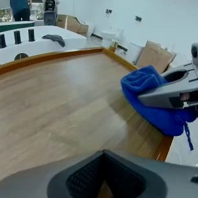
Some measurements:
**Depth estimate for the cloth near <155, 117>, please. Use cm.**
15.3 cm or so.

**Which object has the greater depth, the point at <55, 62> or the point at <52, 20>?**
I'd go with the point at <52, 20>.

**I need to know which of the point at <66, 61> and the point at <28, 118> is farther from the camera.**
My answer is the point at <66, 61>.

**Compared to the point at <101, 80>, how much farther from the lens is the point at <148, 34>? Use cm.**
The point at <148, 34> is 227.9 cm farther back.

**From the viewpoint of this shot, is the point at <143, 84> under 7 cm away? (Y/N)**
N

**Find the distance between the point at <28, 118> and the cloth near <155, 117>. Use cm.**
The distance is about 19.6 cm.

